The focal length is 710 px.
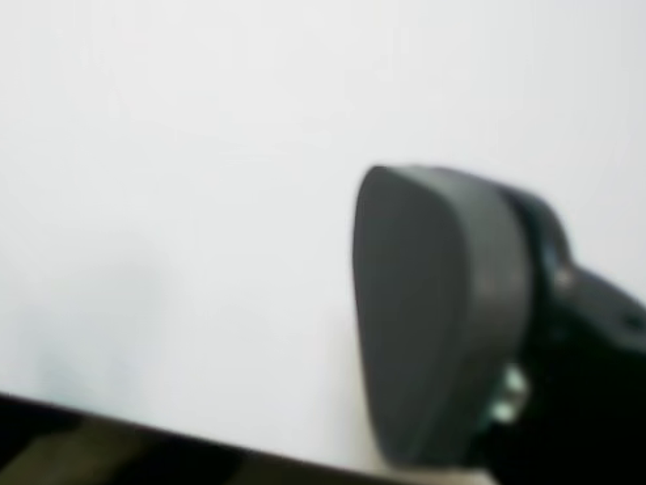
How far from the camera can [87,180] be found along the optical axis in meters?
0.200

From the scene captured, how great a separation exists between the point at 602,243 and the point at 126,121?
119mm

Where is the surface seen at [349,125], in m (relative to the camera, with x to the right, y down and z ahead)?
(0.005, -0.028, 0.178)

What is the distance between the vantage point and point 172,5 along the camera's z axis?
183mm

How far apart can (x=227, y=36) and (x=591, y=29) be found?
0.080 m

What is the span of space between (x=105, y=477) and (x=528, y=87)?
100.9cm

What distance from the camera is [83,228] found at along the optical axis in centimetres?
20.3

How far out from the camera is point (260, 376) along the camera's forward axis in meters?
0.197

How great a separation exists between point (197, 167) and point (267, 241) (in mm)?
28

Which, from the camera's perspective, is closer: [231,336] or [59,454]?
[231,336]

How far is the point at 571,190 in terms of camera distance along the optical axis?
0.169m

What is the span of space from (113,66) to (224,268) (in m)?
0.064

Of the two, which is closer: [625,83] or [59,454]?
[625,83]

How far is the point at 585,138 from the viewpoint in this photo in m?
0.165

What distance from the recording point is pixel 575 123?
0.165 meters

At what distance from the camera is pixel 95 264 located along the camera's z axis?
0.204 m

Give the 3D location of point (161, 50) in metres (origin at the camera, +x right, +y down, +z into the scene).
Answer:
(-0.043, -0.051, 0.186)

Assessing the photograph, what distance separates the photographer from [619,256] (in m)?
0.169

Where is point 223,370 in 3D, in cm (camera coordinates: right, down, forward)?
(-2.8, 3.6, 20.0)

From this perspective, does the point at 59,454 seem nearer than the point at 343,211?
No

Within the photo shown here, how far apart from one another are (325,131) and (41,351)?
114 millimetres
